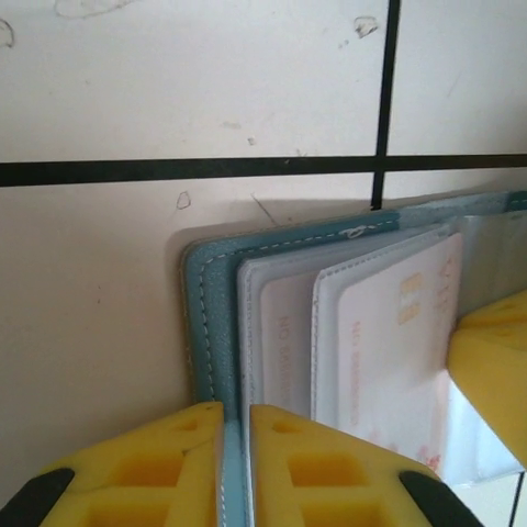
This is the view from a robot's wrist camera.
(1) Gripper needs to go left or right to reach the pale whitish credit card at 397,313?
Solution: My answer: right.
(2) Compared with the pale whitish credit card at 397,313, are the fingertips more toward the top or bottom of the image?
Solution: The fingertips are nearer the bottom of the image than the pale whitish credit card at 397,313.
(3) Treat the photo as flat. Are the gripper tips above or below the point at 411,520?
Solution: The gripper tips appear above the point at 411,520 in the photo.
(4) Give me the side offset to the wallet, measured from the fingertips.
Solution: 0.085 meters to the right, more or less.
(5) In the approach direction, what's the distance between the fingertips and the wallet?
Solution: About 0.050 meters.
